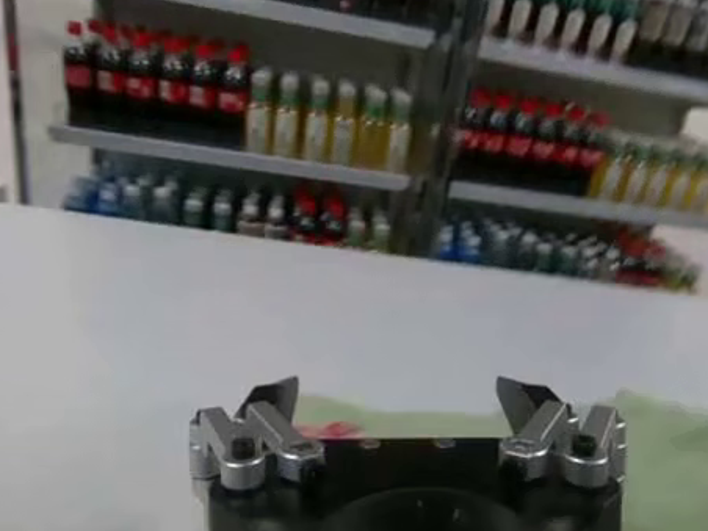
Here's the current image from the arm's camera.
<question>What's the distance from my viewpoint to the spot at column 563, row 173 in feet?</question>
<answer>5 ft, roughly.</answer>
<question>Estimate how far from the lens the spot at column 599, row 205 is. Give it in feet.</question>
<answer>Its depth is about 5 ft.</answer>
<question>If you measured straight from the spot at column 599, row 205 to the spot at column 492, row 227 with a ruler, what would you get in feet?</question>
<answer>approx 1 ft</answer>
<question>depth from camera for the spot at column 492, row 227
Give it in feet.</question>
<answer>It's roughly 5 ft from the lens.</answer>
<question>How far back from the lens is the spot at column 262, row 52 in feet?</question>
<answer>I'd estimate 5 ft.</answer>
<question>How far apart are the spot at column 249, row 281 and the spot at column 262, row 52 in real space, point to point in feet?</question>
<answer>roughly 4 ft</answer>
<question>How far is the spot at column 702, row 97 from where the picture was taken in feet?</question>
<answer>The depth is 5 ft.</answer>
